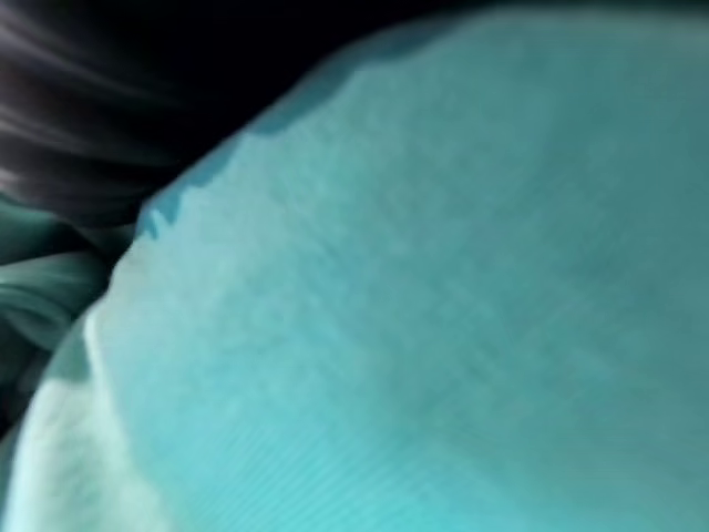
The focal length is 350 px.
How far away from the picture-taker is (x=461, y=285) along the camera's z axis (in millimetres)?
61

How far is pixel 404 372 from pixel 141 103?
0.252 feet

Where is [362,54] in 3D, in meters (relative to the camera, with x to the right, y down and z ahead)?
(0.005, -0.047, 0.072)

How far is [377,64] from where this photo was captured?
73mm

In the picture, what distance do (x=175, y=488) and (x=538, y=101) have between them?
0.105m

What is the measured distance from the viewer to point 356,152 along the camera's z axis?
0.070m

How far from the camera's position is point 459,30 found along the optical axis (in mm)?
69

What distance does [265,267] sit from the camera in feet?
0.253

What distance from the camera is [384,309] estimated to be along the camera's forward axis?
0.216 feet

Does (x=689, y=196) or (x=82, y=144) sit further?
(x=82, y=144)

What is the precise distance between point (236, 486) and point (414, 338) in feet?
0.154

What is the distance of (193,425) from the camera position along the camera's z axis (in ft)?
0.257

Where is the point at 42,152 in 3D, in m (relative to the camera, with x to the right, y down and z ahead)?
(-0.073, -0.032, 0.087)

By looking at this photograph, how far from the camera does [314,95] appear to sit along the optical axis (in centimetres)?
7.4

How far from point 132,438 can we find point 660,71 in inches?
5.09

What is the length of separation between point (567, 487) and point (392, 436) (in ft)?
0.084

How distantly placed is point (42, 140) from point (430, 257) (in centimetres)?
9.5

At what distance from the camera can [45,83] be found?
74 mm

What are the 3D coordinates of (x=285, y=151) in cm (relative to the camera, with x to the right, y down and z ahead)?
(-1.1, -2.8, 7.5)

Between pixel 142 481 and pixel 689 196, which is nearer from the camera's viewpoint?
pixel 689 196
